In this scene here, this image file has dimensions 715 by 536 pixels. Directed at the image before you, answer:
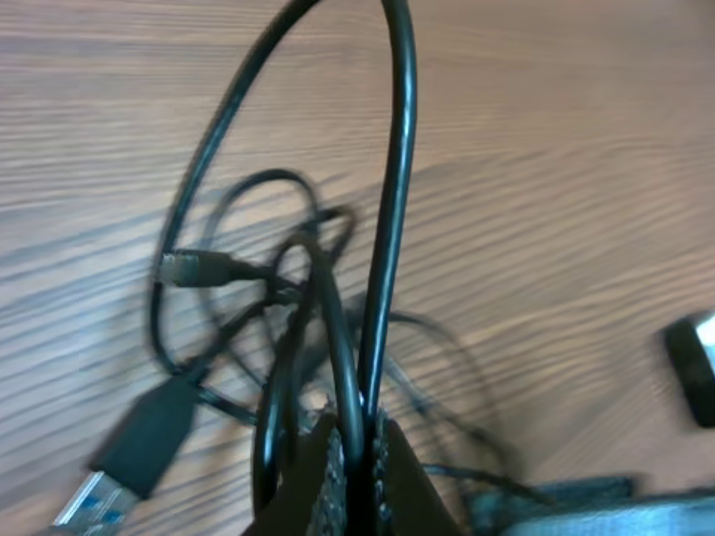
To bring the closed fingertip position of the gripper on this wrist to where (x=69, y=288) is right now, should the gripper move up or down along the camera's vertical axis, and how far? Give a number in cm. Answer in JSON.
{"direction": "up", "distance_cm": 2.5}

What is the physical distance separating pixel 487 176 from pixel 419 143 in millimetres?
61

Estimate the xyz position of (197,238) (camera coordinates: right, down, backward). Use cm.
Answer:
(-8.1, -1.5, -24.7)

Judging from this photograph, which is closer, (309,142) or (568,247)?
(309,142)

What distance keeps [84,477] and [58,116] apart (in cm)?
16.7

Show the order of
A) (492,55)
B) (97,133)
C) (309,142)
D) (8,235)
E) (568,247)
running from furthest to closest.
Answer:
(492,55) → (568,247) → (309,142) → (97,133) → (8,235)

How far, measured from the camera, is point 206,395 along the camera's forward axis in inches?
8.80

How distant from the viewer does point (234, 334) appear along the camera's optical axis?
239 millimetres

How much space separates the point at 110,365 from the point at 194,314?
0.042m

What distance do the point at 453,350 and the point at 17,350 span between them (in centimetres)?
21.9

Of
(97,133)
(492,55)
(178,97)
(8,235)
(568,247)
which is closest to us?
(8,235)

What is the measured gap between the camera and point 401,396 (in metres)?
0.268

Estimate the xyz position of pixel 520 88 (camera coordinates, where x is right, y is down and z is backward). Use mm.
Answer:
(142, -156, -417)

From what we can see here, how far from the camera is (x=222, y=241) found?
252 millimetres

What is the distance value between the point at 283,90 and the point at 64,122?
0.124 m

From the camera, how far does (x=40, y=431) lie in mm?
192

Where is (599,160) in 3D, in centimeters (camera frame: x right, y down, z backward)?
(22.1, -9.8, -43.5)

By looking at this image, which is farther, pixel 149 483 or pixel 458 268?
pixel 458 268

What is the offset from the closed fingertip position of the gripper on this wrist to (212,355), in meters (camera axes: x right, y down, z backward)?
(-0.070, 0.007, -0.136)

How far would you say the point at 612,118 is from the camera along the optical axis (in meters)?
0.470

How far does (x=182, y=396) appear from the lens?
0.713 feet

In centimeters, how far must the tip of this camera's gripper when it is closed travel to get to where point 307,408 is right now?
15.3

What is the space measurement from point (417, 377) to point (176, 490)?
13.6 centimetres

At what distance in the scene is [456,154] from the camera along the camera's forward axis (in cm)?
35.3

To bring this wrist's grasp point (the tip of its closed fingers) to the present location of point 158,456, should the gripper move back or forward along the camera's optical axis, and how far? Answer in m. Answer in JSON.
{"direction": "forward", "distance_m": 0.110}

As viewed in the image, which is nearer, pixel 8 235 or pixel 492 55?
pixel 8 235

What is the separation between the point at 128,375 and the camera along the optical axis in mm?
212
